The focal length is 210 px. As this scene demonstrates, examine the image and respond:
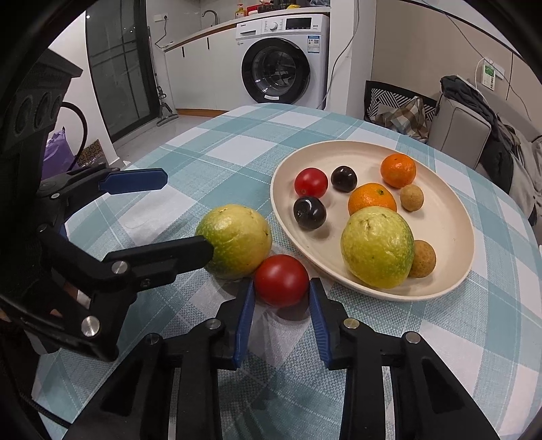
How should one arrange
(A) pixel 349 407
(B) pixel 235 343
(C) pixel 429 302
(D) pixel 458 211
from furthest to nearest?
(D) pixel 458 211, (C) pixel 429 302, (B) pixel 235 343, (A) pixel 349 407

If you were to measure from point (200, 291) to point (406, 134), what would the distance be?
1458 millimetres

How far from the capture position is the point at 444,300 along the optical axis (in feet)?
0.399

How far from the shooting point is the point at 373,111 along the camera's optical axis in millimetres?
1237

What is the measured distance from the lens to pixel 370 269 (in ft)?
0.353

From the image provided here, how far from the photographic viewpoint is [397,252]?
0.100 meters

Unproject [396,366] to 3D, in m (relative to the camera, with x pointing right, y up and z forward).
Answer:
(0.047, -0.053, 0.062)

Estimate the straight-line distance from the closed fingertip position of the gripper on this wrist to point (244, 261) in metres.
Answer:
0.034

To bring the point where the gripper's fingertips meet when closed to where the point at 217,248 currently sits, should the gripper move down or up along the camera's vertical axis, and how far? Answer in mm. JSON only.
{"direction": "up", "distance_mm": 29}

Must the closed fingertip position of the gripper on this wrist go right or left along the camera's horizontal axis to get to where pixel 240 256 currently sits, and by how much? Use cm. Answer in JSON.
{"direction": "left", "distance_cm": 2.3}

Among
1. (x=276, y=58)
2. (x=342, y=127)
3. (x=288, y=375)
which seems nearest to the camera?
(x=288, y=375)

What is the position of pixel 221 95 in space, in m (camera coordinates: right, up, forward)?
(-0.497, 1.172, 1.422)

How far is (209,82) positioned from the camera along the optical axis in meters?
1.368

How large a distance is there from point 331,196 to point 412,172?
9.4 cm

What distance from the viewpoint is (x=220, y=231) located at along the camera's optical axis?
11.2 cm

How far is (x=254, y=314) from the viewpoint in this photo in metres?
0.127

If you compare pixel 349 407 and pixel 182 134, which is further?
pixel 182 134

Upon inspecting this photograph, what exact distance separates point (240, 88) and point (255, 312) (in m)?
1.654

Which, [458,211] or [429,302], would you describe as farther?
[458,211]

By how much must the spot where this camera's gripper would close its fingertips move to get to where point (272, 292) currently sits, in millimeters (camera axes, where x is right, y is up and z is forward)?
(-6, 5, -19)

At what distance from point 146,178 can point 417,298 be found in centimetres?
21.5

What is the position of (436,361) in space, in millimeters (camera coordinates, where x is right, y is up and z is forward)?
(57, -47, 49)

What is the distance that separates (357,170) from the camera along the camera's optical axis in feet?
0.715

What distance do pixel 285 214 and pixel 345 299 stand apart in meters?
0.078

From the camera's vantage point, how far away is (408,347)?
0.060 metres

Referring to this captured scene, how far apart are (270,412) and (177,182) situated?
24.6 centimetres
